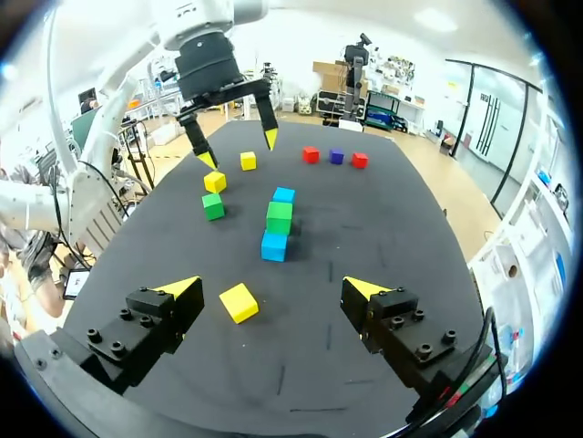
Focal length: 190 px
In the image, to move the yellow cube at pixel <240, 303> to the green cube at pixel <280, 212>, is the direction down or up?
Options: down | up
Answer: up
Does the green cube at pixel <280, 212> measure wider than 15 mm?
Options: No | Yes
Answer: Yes
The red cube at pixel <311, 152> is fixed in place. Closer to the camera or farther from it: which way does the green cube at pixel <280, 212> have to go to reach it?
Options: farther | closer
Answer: farther
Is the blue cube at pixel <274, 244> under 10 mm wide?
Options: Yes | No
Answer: No
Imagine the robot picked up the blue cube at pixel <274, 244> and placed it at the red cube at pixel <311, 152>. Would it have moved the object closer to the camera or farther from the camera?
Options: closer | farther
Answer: farther
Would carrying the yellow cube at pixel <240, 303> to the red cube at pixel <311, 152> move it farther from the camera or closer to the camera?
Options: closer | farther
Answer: farther
